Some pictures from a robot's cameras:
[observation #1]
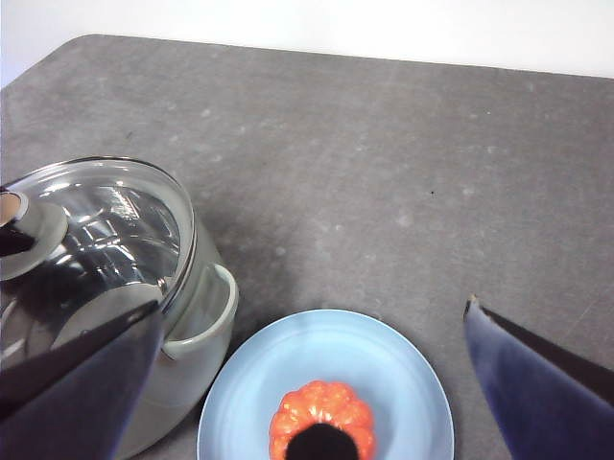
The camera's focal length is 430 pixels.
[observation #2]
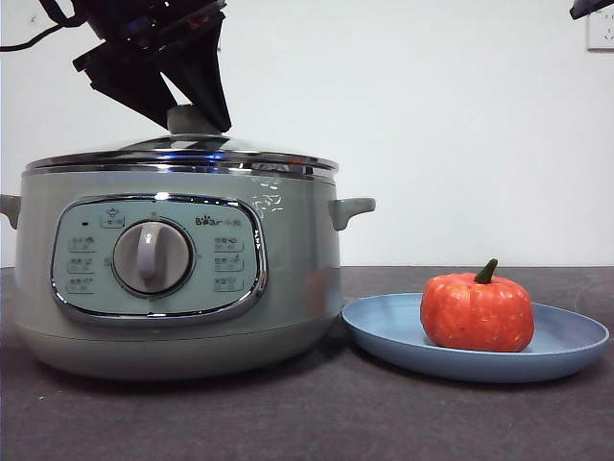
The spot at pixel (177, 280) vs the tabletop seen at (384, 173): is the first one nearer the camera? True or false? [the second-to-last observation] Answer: True.
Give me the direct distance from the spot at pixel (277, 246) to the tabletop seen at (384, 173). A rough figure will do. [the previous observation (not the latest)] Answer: Somewhere around 0.17m.
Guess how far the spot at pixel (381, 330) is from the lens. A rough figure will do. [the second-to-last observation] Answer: Somewhere near 0.39m.
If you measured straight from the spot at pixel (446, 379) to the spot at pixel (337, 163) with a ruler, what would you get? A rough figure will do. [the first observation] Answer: Looks like 0.30m.
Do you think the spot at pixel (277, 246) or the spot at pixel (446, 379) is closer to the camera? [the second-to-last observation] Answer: The spot at pixel (446, 379) is closer to the camera.
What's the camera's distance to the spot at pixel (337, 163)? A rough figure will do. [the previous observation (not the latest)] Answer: Approximately 0.56m.
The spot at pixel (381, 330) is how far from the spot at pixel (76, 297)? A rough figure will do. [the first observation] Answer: About 0.31m, straight-line.
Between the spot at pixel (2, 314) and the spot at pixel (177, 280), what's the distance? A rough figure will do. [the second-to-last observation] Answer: About 0.21m.
